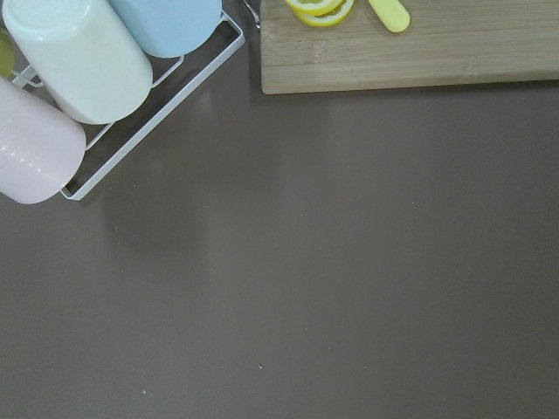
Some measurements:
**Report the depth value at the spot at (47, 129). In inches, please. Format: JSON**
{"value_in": 11.1}

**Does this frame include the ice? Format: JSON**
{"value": false}

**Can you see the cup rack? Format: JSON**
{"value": true}

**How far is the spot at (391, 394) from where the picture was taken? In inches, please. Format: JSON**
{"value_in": 14.0}

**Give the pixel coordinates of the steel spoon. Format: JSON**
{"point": null}

